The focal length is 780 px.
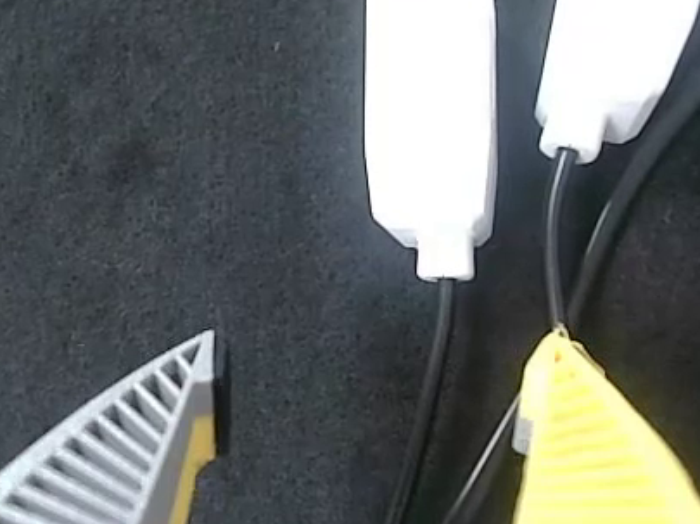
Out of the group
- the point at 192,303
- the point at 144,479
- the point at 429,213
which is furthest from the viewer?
the point at 192,303

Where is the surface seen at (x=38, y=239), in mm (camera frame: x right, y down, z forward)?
(-73, -5, 178)

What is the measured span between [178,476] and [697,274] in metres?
0.10

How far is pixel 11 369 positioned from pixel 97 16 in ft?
0.29

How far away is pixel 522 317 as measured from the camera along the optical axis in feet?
0.50

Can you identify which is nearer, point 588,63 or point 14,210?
point 588,63

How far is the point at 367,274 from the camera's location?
0.16 metres

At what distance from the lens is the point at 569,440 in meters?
0.11

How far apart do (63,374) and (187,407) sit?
7.3 cm

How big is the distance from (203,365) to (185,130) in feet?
0.25

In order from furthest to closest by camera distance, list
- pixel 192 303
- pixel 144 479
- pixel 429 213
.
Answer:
1. pixel 192 303
2. pixel 429 213
3. pixel 144 479

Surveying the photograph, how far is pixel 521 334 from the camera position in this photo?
152 millimetres

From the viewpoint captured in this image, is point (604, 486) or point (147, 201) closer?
point (604, 486)

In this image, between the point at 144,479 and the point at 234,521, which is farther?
the point at 234,521

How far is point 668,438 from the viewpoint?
14.3 cm

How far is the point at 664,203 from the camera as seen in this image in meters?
0.15

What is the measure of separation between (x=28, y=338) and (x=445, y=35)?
0.366 ft

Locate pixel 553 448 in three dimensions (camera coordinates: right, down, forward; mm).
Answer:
(26, 24, 107)

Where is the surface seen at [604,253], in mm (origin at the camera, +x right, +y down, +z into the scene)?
(46, -2, 152)

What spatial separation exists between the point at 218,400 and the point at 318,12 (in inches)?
3.78

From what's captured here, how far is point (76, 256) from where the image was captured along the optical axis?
17.5 centimetres

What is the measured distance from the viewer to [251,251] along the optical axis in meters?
0.17

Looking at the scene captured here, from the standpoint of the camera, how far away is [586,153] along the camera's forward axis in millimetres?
140
